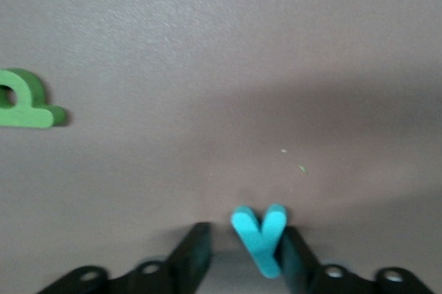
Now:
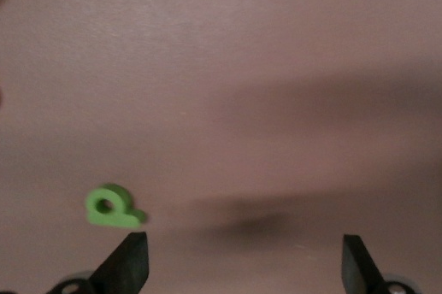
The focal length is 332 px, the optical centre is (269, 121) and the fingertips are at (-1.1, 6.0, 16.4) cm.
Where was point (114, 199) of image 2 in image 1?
[18, 86]
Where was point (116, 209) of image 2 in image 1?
[21, 101]
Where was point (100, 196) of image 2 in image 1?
out of view
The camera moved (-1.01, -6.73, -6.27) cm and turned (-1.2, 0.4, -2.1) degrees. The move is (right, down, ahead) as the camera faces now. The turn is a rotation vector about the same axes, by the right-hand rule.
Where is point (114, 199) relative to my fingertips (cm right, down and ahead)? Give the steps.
Match in image 1: (18, 86)
Lens distortion: small
With the camera's turn undone = (18, 86) rotated by (1.2, -0.4, 2.1) degrees = (15, 69)
Shift in y = 69 − 199 = -130 px
Pixels from centre = 69 − 121 = -52 px
Depth = (focal length × move down − pixels from centre × move ahead) ÷ shift = (332 × (-6.73) − (-52) × (-6.27)) ÷ (-130) = (-2234.36 − 326.04) ÷ (-130) = -2560.4 ÷ (-130) = 19.7 cm
Right of the camera = (x − centre x) × depth ÷ focal length = (114 − 269) × 19.7 ÷ 332 = -9.2 cm
Down from the camera = (y − centre y) × depth ÷ focal length = (199 − 121) × 19.7 ÷ 332 = 4.6 cm
Offset = (right, down, depth) − fingertips = (-9.2, 4.6, 19.7) − (-1.1, 6.0, 16.4) = (-8.1, -1.4, 3.3) cm
Would the fingertips close on that exact spot? no
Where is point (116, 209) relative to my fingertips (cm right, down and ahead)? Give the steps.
Match in image 1: (21, 101)
Lens distortion: small
With the camera's turn undone = (21, 101) rotated by (1.2, -0.4, 2.1) degrees = (18, 85)
Shift in y = 85 − 209 = -124 px
Pixels from centre = 85 − 121 = -36 px
Depth = (focal length × move down − pixels from centre × move ahead) ÷ shift = (332 × (-6.73) − (-36) × (-6.27)) ÷ (-124) = (-2234.36 − 225.72) ÷ (-124) = -2460.08 ÷ (-124) = 19.8 cm
Right of the camera = (x − centre x) × depth ÷ focal length = (116 − 269) × 19.8 ÷ 332 = -9.1 cm
Down from the camera = (y − centre y) × depth ÷ focal length = (209 − 121) × 19.8 ÷ 332 = 5.2 cm
Offset = (right, down, depth) − fingertips = (-9.1, 5.2, 19.8) − (-1.1, 6.0, 16.4) = (-8.0, -0.8, 3.4) cm
Would the fingertips close on that exact spot? no
